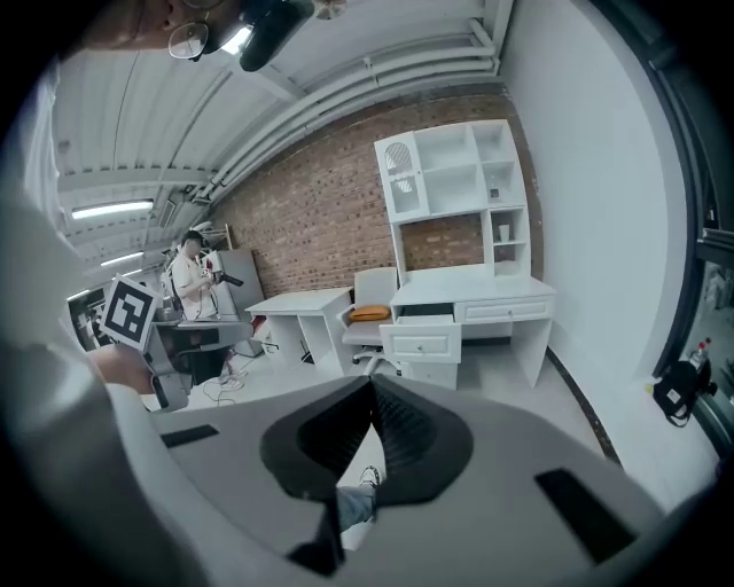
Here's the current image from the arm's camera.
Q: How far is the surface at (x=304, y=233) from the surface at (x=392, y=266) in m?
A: The distance is about 1.04 m.
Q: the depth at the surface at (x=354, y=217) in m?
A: It's about 1.57 m away.
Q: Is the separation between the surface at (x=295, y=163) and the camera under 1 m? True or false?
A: False.
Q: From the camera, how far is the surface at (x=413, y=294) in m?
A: Its depth is about 1.11 m.
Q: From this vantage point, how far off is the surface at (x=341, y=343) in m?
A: Maybe 1.50 m.
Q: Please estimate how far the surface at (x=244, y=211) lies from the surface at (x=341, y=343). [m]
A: Just about 2.26 m.
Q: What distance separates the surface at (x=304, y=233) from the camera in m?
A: 1.80 m from the camera.
